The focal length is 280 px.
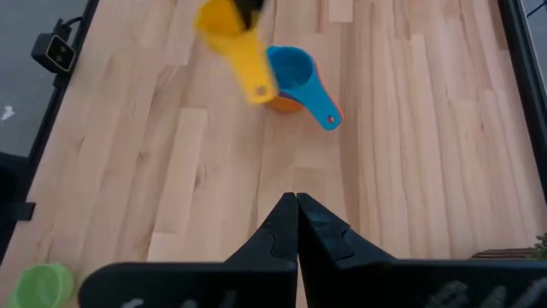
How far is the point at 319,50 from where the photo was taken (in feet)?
1.51

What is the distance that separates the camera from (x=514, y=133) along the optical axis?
1.313ft

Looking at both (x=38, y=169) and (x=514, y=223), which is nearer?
(x=514, y=223)

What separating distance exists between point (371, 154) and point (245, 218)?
200mm

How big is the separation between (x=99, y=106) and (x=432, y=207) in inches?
20.43

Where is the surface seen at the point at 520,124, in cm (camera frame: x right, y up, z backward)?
(37.0, 4.7, -40.5)

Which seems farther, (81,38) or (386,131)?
(81,38)

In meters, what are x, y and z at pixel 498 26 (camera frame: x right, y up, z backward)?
(0.387, 0.220, -0.465)

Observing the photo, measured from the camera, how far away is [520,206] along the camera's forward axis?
367mm

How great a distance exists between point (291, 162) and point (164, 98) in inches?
8.96

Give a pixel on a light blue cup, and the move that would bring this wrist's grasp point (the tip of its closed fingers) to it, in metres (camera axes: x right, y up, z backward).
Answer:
(292, 69), offset (0.021, 0.141, -0.284)

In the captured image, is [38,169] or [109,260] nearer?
[109,260]

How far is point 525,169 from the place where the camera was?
1.253 ft

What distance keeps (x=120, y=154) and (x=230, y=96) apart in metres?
0.19

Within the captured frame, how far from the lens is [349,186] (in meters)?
0.39

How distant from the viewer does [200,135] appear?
1.369ft

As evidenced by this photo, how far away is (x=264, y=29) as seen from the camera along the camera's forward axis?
18.86 inches

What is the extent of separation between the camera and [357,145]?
40.4 centimetres
